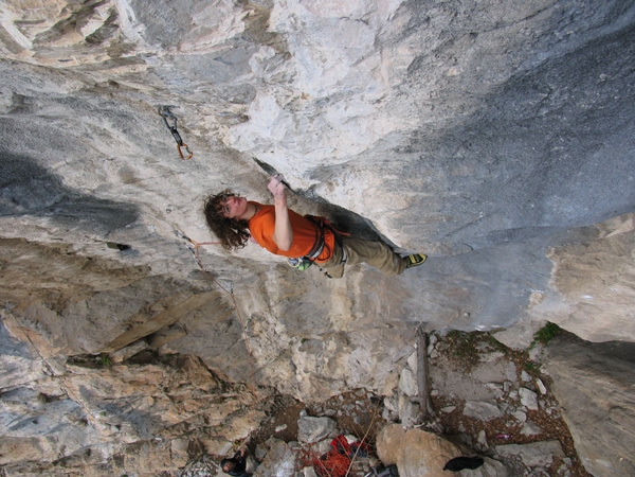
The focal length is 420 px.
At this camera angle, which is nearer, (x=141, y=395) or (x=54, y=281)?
(x=54, y=281)

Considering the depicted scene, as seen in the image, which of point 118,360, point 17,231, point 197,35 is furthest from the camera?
point 118,360

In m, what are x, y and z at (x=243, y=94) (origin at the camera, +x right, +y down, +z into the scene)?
(-0.37, -0.73, 2.12)

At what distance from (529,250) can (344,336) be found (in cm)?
294

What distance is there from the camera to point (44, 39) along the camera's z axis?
1600 mm

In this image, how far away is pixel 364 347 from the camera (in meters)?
5.70

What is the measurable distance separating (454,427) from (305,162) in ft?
14.2

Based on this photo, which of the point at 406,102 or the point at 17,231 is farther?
the point at 17,231

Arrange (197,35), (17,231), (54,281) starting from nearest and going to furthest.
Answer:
(197,35) → (17,231) → (54,281)

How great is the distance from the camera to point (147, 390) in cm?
562

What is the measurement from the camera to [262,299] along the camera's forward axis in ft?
17.1

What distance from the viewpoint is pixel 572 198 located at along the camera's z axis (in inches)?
90.2

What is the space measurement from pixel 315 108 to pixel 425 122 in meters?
0.54

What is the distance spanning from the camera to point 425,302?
4.70 metres

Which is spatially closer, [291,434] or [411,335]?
[411,335]

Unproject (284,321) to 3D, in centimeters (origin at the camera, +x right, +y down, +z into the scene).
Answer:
(-43, 108, 543)

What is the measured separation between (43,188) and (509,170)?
3.00 meters

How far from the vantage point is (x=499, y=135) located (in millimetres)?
2109

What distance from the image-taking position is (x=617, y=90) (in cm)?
180

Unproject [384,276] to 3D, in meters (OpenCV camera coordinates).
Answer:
(0.73, 0.41, 4.50)

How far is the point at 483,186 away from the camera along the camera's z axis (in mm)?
2375

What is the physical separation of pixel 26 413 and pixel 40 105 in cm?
497

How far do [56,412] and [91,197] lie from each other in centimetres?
403
